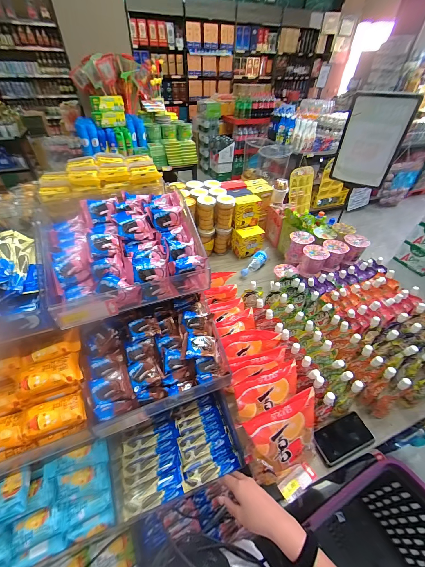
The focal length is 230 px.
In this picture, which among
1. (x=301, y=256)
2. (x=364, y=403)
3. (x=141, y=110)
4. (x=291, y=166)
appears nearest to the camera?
(x=364, y=403)

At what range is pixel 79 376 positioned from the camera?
45.2cm

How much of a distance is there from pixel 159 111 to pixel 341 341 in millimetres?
2413

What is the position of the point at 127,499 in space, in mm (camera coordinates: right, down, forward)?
(-203, 513, 556)

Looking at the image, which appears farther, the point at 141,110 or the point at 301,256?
the point at 141,110

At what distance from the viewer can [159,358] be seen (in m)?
0.507

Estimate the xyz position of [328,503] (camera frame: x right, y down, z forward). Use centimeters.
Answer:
(53.3, 100.7, 107.1)

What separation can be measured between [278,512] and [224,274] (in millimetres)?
588

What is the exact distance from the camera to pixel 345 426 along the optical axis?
0.609m

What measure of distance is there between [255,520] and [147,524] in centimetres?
39.2

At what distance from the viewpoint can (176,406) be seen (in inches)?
28.08

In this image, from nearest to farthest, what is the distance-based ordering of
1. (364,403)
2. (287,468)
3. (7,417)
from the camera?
1. (7,417)
2. (287,468)
3. (364,403)

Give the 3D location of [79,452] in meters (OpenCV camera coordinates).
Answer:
(-0.284, 0.359, 0.497)

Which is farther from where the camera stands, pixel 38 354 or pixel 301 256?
pixel 301 256

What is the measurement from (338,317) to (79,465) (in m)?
0.746

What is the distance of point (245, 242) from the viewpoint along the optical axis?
109.6 centimetres

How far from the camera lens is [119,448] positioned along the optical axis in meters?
0.625

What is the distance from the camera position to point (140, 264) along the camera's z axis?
17.09 inches

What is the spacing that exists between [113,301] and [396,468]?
1193 mm

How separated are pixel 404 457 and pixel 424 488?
615 mm

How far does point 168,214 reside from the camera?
50.2cm

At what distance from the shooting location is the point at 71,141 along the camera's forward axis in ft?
7.436

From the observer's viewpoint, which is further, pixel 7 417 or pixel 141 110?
pixel 141 110
